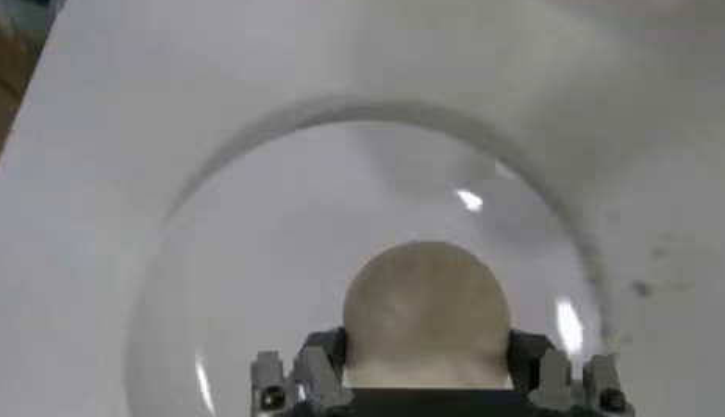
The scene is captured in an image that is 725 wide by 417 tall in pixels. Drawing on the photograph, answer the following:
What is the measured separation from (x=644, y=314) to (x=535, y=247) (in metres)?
0.104

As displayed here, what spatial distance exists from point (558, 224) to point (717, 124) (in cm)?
14.3

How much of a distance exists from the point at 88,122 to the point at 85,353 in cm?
16.0

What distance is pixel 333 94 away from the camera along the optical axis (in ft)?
1.183

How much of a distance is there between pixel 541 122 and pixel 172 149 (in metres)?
0.260

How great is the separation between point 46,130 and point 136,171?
0.214 feet

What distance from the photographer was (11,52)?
0.983 meters

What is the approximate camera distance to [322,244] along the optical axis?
0.363 metres

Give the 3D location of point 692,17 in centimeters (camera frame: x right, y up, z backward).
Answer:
(24.2, 14.0, -35.7)

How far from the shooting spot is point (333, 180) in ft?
1.169

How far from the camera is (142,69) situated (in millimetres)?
361

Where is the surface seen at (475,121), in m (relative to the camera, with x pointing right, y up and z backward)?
(0.081, 0.062, -0.361)

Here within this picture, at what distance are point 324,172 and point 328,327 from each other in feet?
0.361

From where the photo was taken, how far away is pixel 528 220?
0.354m

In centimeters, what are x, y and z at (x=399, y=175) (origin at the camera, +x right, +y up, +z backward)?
(2.6, 2.3, -35.4)

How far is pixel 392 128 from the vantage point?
0.347 m

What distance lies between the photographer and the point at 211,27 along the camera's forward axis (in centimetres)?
35.9

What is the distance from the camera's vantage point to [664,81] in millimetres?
359
